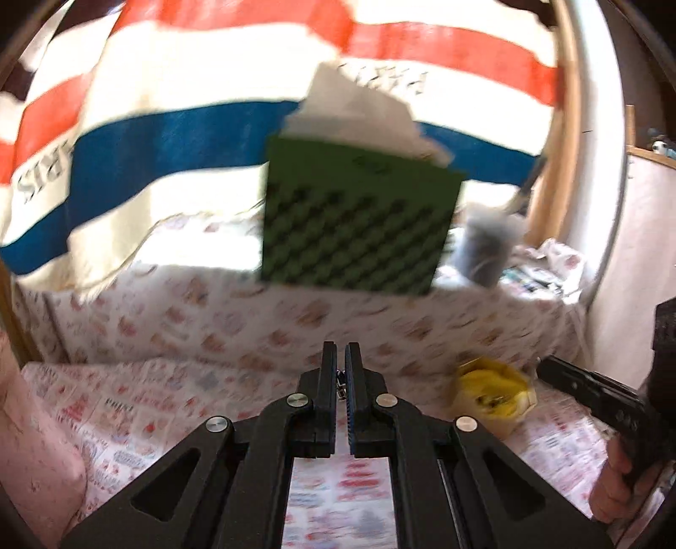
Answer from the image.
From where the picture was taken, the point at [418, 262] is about 23.6 centimetres away.
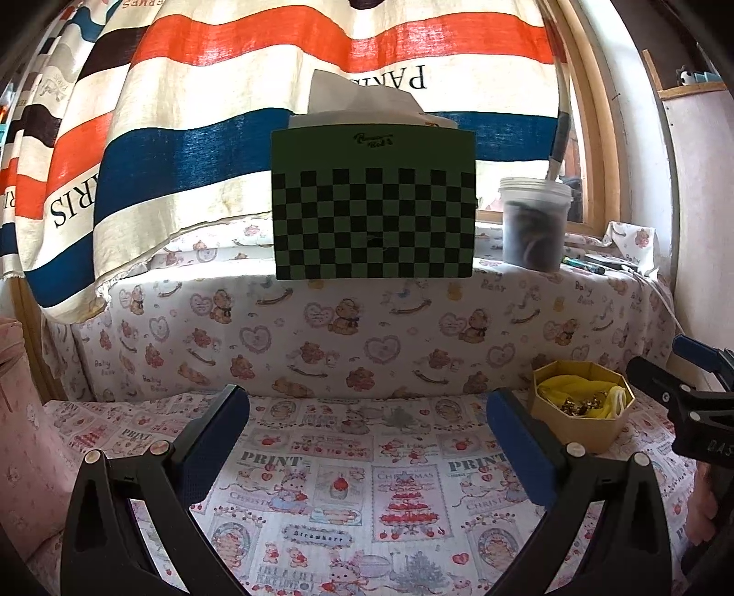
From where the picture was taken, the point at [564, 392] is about 25.3 centimetres away.
